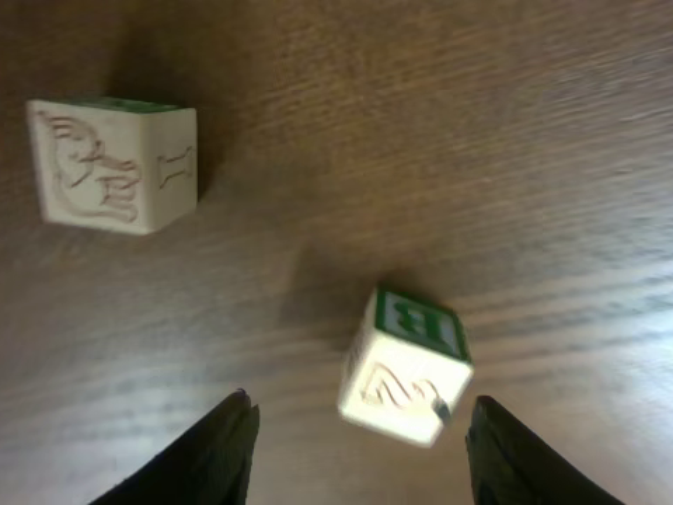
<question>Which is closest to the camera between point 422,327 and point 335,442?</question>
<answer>point 422,327</answer>
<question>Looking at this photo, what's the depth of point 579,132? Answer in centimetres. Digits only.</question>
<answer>12.5</answer>
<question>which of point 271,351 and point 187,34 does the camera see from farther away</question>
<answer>point 271,351</answer>
